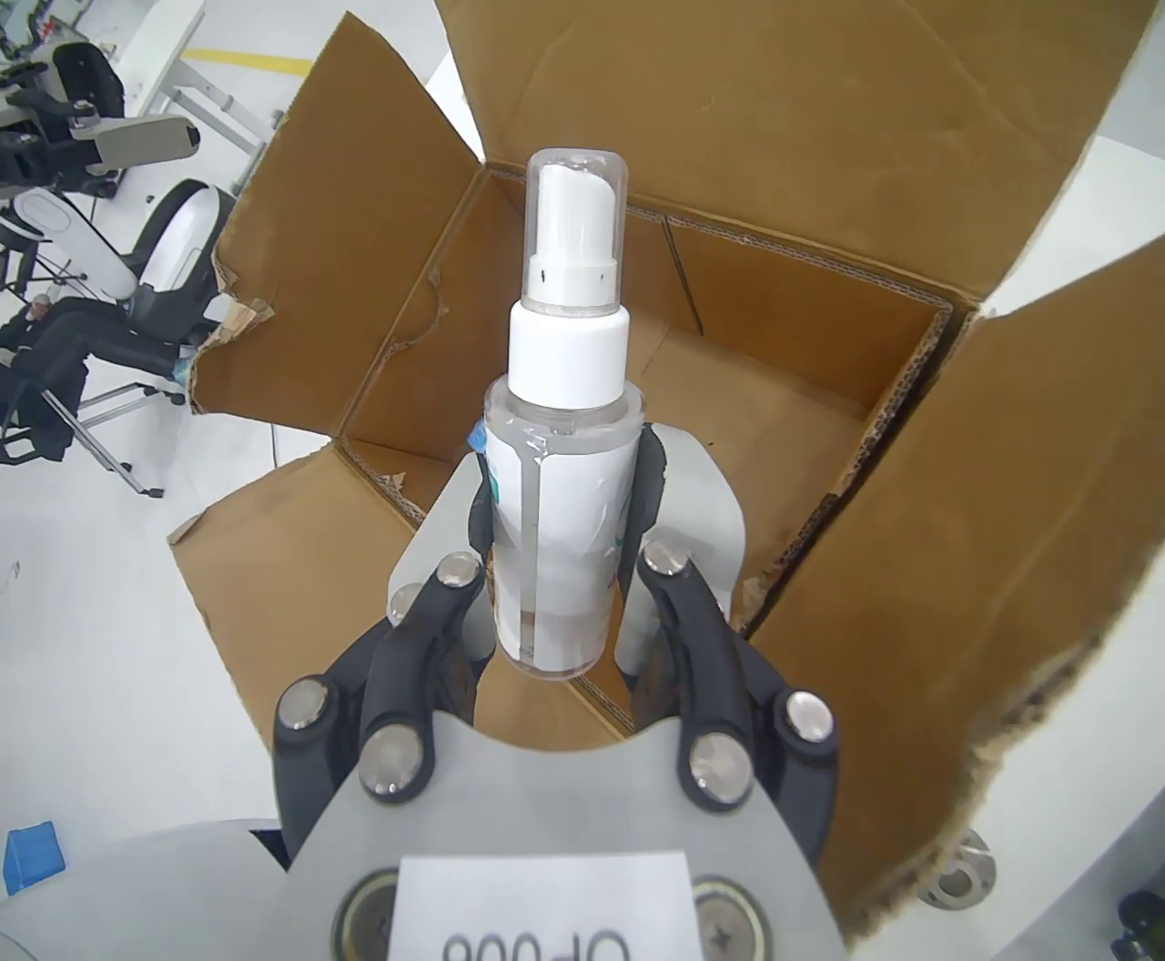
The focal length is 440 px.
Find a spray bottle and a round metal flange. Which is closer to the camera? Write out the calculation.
Spray bottle: pixel (564, 419), depth ≈ 9.9 cm
Round metal flange: pixel (965, 882), depth ≈ 22.7 cm
Comparison: 9.9 < 22.7
Answer: spray bottle
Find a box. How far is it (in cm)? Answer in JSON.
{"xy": [839, 175], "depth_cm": 16.3}
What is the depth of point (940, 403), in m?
0.152
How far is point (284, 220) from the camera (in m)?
0.229
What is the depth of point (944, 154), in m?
0.135
